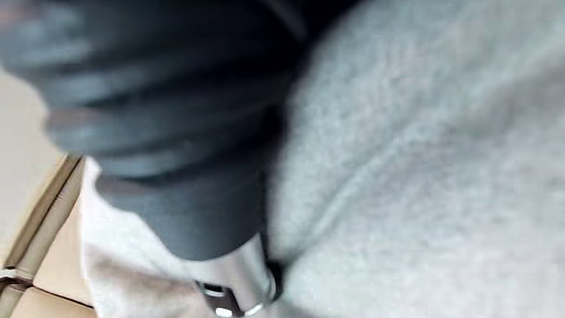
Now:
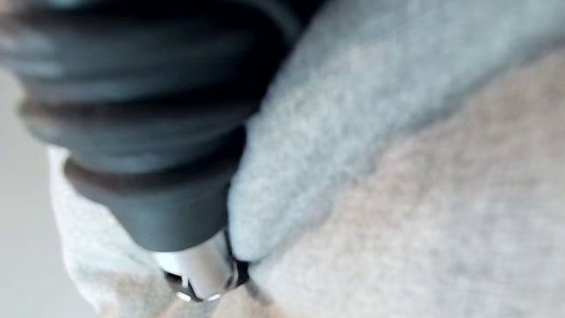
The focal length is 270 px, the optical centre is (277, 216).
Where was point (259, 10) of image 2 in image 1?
moved
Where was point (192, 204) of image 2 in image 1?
moved
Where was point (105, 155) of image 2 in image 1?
moved
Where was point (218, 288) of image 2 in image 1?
moved
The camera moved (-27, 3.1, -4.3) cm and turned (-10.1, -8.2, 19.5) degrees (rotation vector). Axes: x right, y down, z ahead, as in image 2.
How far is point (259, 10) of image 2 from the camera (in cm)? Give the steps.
Match in image 1: it moved, so can't triangulate
Depth ≈ 5.0 cm
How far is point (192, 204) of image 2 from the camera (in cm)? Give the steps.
Match in image 1: it moved, so can't triangulate
Depth ≈ 6.7 cm
